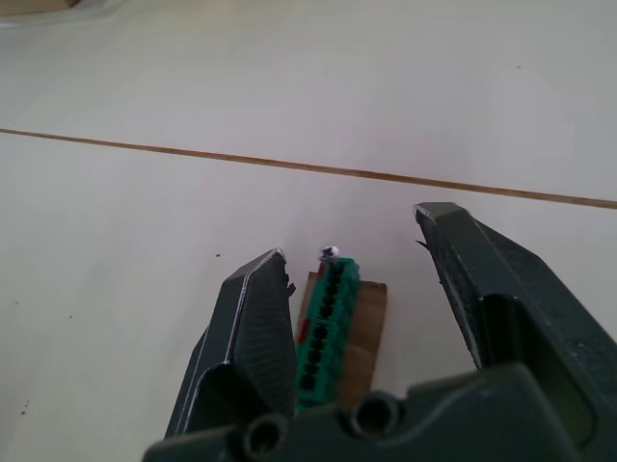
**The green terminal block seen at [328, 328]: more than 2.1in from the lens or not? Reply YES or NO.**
YES.

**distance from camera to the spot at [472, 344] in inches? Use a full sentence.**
The camera sees the spot at [472, 344] at a depth of 2.7in.

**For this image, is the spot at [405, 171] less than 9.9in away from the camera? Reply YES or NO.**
YES.

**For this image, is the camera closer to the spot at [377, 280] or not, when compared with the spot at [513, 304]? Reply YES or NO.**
NO.

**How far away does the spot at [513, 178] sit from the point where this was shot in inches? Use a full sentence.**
From the lens, the spot at [513, 178] is about 5.3in away.

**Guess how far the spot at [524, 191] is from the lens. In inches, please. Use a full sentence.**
Relative to the camera, the spot at [524, 191] sits at a depth of 5.2in.

